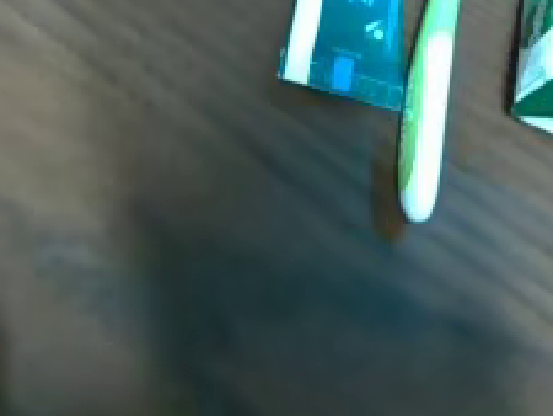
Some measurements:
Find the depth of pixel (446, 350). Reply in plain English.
Depth: 192mm.
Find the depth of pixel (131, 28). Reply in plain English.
Depth: 193mm.
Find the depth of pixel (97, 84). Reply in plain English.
Depth: 186mm.
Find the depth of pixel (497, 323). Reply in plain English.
Depth: 198mm.
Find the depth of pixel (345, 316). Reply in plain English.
Depth: 187mm.
